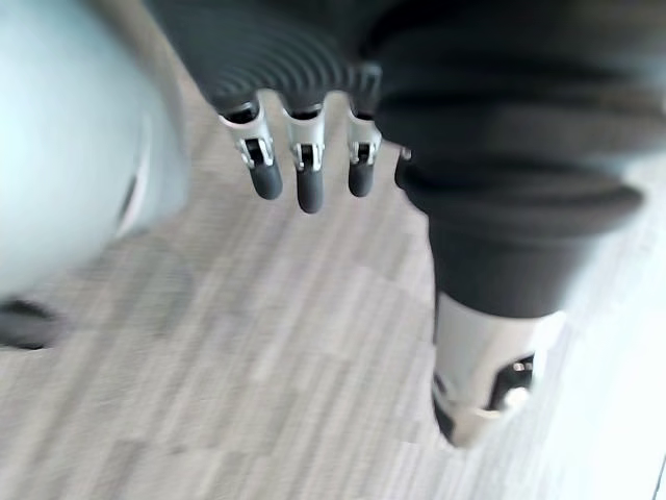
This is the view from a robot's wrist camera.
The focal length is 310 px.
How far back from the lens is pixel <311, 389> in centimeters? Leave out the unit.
78.9
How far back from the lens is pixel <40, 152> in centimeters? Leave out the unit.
11.8
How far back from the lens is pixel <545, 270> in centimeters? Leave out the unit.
5.1
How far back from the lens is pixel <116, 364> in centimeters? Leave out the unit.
55.7
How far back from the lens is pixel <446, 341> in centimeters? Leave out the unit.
6.8
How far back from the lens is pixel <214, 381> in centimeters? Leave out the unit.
65.6
